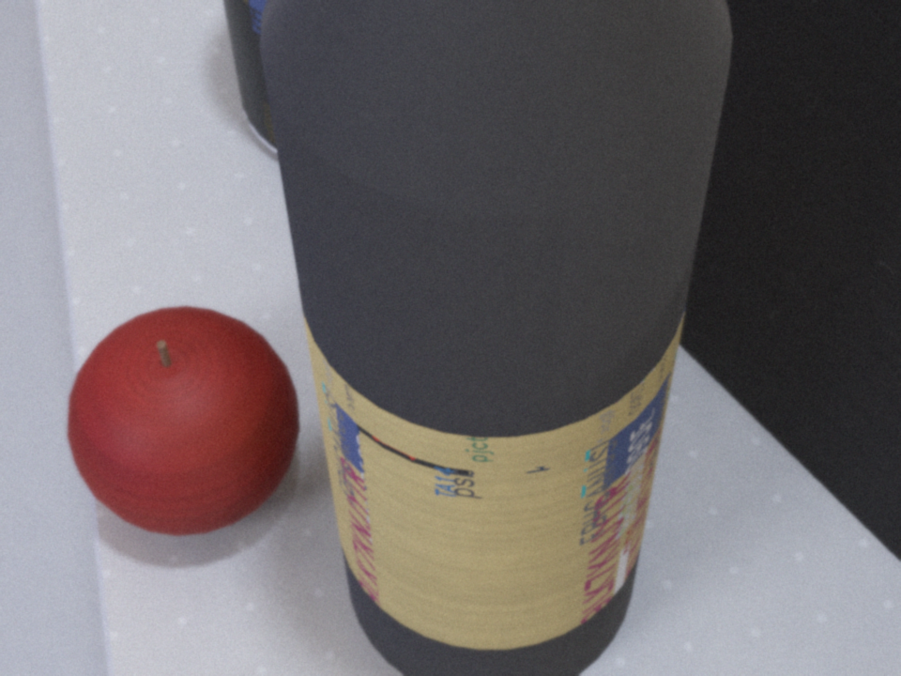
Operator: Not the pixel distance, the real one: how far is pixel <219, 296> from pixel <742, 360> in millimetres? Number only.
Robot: 178
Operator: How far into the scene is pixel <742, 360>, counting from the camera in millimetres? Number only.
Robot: 509
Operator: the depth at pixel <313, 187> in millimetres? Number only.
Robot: 298
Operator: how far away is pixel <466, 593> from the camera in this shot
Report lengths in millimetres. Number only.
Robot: 410
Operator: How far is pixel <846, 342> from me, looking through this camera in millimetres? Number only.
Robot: 453
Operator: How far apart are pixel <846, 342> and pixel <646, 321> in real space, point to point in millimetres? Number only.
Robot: 144
